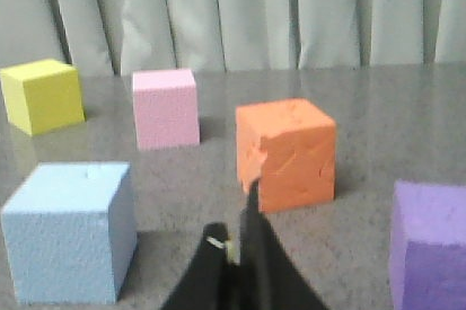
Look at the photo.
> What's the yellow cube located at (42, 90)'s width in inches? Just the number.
3
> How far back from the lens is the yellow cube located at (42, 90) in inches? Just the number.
23
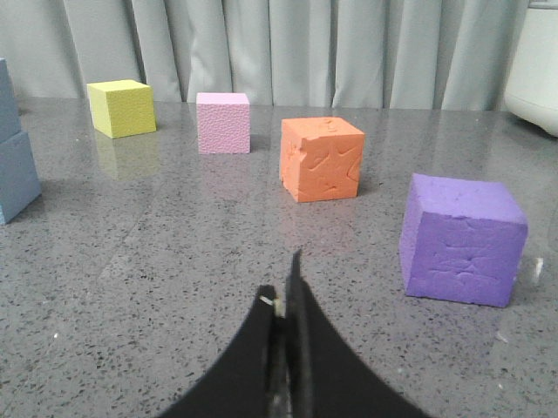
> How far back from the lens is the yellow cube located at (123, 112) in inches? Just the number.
21
